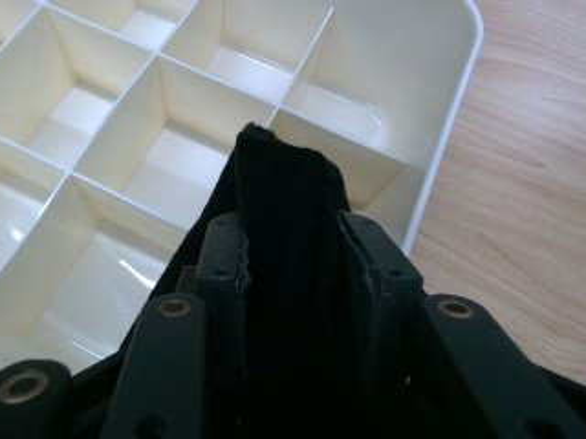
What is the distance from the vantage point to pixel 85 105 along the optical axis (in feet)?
0.658

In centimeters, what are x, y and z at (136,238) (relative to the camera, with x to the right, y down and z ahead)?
(-7.3, 0.9, 17.9)

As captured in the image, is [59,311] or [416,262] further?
[416,262]

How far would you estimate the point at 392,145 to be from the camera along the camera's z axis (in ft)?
0.714

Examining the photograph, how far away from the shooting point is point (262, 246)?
92mm

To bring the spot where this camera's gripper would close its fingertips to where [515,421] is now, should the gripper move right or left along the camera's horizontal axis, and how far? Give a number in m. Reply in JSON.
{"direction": "right", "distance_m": 0.028}

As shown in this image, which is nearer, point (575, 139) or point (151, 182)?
point (151, 182)

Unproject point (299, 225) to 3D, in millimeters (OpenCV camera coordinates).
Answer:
(1, 2, 95)

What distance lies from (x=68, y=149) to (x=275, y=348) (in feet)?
0.541

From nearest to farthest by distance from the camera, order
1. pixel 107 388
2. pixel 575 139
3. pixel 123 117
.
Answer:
pixel 107 388
pixel 123 117
pixel 575 139

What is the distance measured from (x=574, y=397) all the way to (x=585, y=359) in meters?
0.169

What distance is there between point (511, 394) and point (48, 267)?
159 mm

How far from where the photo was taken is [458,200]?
21.9 cm

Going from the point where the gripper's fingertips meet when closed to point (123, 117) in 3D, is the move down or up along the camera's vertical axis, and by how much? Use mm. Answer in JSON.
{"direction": "up", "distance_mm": 49}

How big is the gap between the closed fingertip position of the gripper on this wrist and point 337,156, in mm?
72

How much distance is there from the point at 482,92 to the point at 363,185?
0.391 ft

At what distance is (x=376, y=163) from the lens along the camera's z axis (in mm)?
169

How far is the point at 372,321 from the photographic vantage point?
0.077 meters

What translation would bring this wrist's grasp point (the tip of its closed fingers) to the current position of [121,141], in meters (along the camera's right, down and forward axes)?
(-0.072, -0.040, 0.053)

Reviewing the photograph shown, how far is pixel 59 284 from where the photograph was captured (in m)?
0.166

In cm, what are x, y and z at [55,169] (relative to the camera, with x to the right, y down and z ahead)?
(-8.8, -1.9, 14.0)

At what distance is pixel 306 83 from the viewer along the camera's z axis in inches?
8.29

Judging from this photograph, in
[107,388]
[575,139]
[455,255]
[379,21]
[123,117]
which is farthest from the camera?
[575,139]

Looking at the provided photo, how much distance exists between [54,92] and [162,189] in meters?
0.076

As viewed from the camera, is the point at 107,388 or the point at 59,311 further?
the point at 59,311

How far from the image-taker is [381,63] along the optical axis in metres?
0.201

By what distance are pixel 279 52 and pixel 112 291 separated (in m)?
0.152
